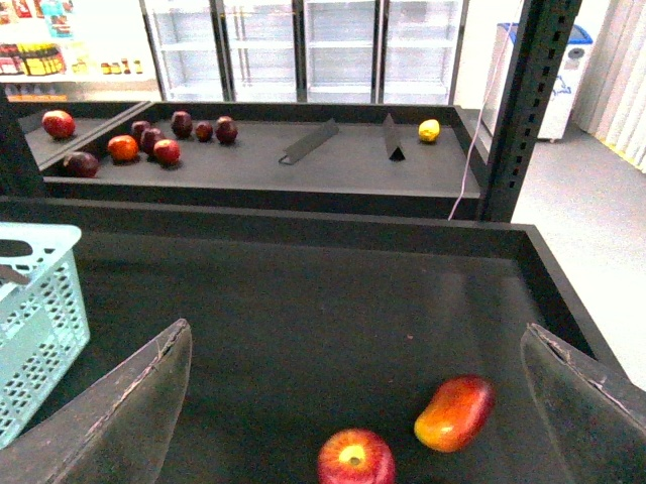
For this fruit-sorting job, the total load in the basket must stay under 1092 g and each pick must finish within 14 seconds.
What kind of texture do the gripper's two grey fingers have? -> fine ridges or grooved lines
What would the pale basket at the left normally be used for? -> holding or carrying items
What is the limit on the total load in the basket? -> The total load in the basket must stay under 1092 g.
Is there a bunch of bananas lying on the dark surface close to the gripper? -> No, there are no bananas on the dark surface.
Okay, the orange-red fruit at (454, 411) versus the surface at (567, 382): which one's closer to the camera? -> The surface at (567, 382).
